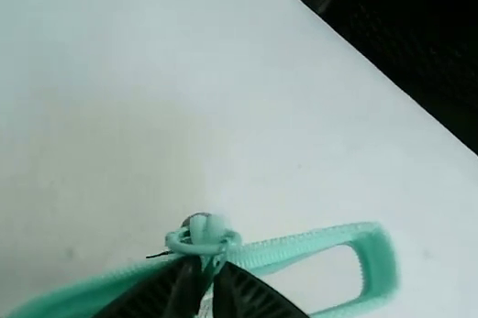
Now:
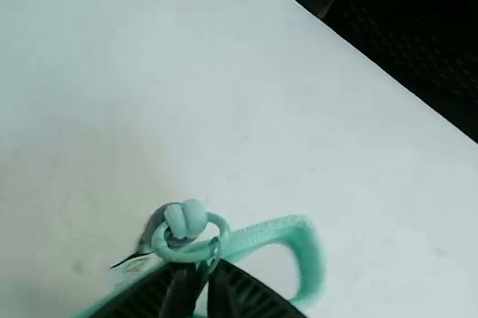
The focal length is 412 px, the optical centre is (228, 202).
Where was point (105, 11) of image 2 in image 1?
[125, 44]
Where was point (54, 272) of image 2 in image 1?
[57, 276]
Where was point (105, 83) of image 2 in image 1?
[119, 108]
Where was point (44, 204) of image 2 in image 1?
[53, 213]
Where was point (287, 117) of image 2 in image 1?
[280, 151]
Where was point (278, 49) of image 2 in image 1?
[276, 90]
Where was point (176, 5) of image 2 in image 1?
[188, 44]
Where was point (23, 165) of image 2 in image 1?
[37, 175]
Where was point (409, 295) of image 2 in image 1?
out of view
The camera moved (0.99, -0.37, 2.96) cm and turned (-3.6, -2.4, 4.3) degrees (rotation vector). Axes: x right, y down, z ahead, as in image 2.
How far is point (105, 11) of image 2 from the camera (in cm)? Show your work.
Match in image 1: (125, 44)
Lens distortion: small
With the camera's turn undone = (125, 44) rotated by (3.6, 2.4, -4.3) degrees = (128, 23)
Disparity in x = 128 - 105 = 23 px
Pixels from centre = 128 - 228 = -100 px
Depth = (focal length * move right - pixels from centre * move ahead) / disparity = (412 * 0.99 - (-100) * 2.96) / 23 = (407.88 - (-296)) / 23 = 703.88 / 23 = 30.6 cm
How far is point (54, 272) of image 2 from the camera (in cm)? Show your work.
Match in image 1: (57, 276)
Lens distortion: small
With the camera's turn undone = (57, 276) rotated by (3.6, 2.4, -4.3) degrees = (83, 260)
Disparity in x = 83 - 54 = 29 px
Pixels from centre = 83 - 228 = -145 px
Depth = (focal length * move right - pixels from centre * move ahead) / disparity = (412 * 0.99 - (-145) * 2.96) / 29 = (407.88 - (-429.2)) / 29 = 837.08 / 29 = 28.9 cm
